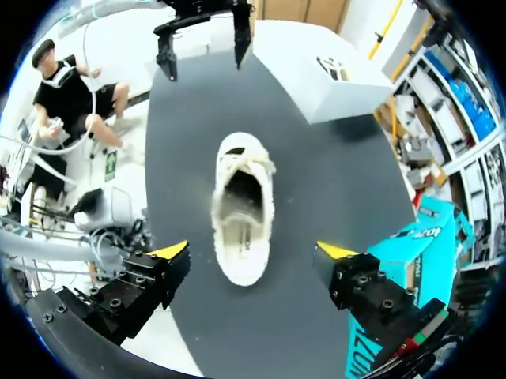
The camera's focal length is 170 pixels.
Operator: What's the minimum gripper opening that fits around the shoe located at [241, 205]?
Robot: The real width of the shoe located at [241, 205] is roughly 8 centimeters.
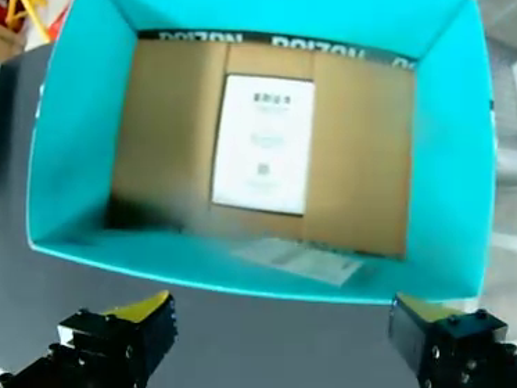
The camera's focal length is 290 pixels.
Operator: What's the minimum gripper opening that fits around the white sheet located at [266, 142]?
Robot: The real width of the white sheet located at [266, 142] is roughly 11 centimeters.
